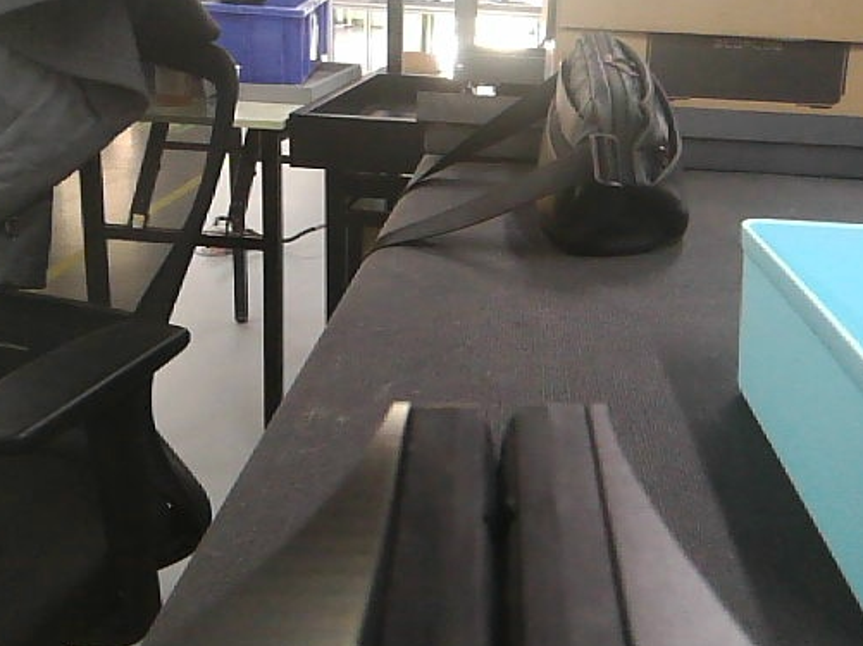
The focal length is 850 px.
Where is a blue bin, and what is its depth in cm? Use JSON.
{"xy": [278, 40], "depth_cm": 165.1}
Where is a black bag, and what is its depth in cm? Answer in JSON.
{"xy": [602, 185], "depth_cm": 70.0}
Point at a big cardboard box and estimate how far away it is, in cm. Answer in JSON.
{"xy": [755, 18], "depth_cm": 97.6}
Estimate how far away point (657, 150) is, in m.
0.73
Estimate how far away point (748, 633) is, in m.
0.31
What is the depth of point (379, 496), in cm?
9.0
